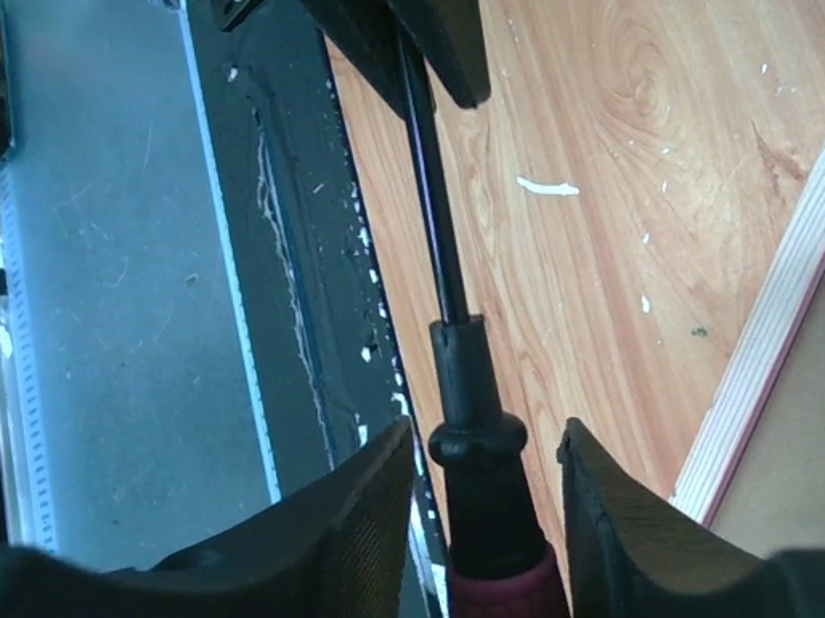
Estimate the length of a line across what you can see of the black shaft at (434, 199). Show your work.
Real size ~ 4.3 cm
Endpoints: (406, 35), (456, 323)
Size in the image = sqrt((456 - 406)**2 + (323 - 35)**2) = 292 px
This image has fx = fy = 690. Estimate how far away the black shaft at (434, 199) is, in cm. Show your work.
Distance from the camera = focal length * real size / size in the image = 690 * 4.3 / 292 = 10.2 cm
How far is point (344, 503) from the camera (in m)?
0.10
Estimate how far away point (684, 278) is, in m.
0.27
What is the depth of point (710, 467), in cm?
24.1
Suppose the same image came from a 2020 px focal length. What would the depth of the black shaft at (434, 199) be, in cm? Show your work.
Distance from the camera = focal length * real size / size in the image = 2020 * 4.3 / 292 = 29.7 cm
